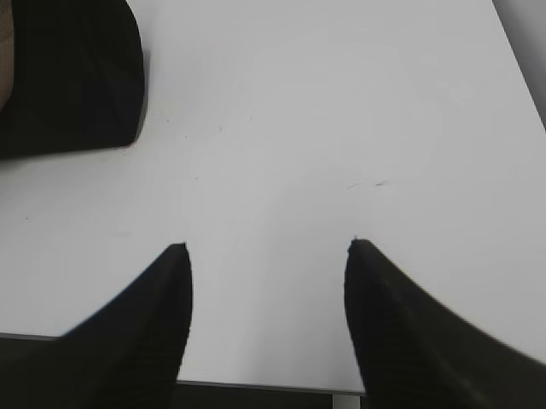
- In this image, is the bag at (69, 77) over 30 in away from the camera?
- No
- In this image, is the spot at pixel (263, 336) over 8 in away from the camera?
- Yes
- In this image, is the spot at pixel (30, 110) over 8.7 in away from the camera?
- Yes
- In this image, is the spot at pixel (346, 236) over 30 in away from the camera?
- No
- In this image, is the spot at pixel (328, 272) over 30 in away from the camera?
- No
